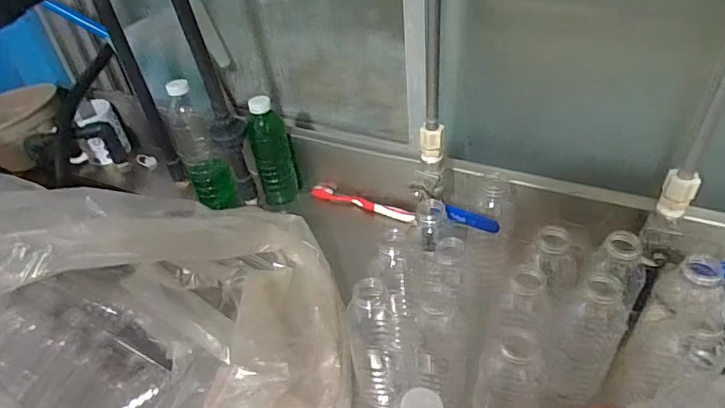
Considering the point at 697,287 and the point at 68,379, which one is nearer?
the point at 697,287

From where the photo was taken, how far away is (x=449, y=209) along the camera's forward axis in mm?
555

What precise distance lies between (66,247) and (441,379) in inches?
15.61

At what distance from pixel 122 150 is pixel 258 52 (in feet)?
1.04

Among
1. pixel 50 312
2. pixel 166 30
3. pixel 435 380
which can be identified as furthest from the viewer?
pixel 166 30

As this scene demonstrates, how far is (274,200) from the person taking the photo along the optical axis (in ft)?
2.72

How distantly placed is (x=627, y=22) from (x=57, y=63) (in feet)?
3.42

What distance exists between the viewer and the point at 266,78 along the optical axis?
3.080ft

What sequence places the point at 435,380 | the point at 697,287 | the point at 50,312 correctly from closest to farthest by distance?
the point at 697,287 < the point at 435,380 < the point at 50,312

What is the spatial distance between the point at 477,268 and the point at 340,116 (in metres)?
0.42

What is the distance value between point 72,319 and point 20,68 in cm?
61.9

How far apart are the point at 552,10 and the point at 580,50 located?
0.219 feet

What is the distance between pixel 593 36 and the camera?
691 mm

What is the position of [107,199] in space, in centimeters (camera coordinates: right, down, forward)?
(-28.6, -0.6, 56.9)

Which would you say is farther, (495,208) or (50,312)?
(50,312)

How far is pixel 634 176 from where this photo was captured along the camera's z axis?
673mm

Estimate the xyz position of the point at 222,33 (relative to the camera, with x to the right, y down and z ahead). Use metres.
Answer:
(-0.249, -0.303, 0.905)

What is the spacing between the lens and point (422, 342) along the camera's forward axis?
1.714ft

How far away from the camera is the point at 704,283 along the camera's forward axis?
1.429 feet

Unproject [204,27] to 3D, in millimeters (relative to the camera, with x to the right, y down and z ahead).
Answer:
(-273, -306, 877)

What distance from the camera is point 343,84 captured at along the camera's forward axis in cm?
85.9

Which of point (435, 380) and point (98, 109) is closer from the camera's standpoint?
point (435, 380)

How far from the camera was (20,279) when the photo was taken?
0.48 meters
